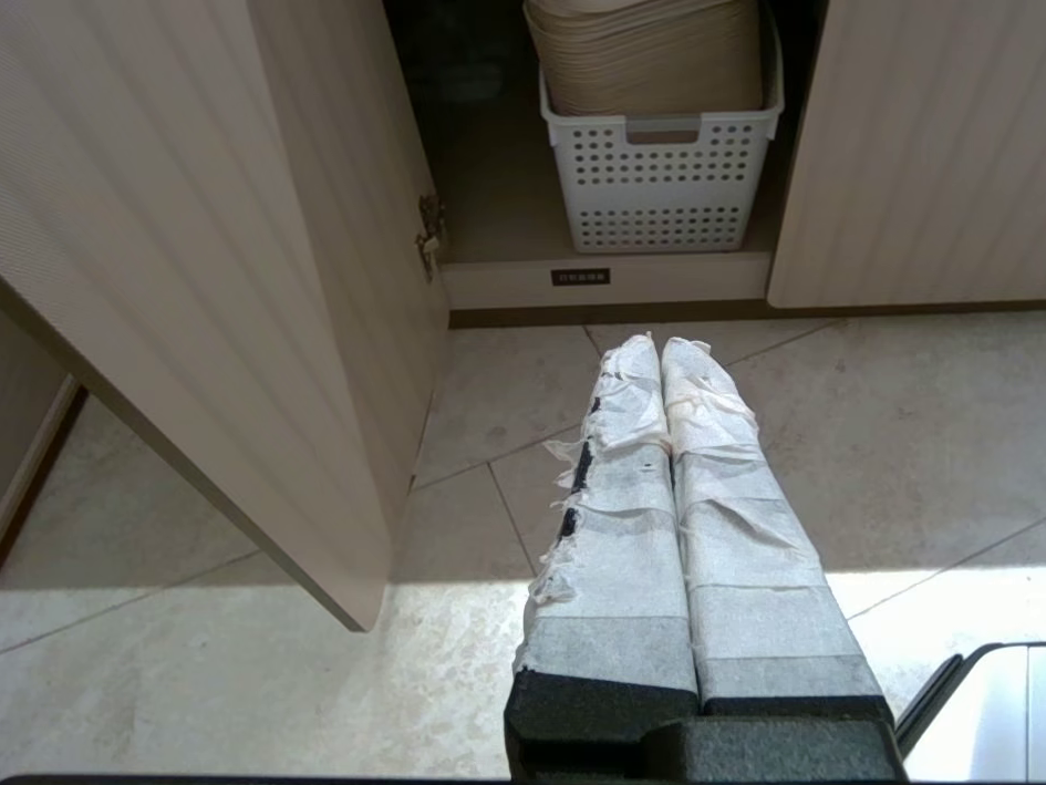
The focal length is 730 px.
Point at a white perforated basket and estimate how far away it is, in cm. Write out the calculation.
Pixel: (659, 173)
Edges: (560, 176), (775, 133)
Apparent size = sqrt((775 - 560)^2 + (176 - 133)^2) = 219 px
Real size: about 23.8 cm
Depth = focal length * real size / apparent size = 730 * 23.8 / 219 = 79.3 cm
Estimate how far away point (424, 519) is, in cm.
80.4
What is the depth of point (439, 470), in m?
0.840
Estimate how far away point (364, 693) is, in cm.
69.9
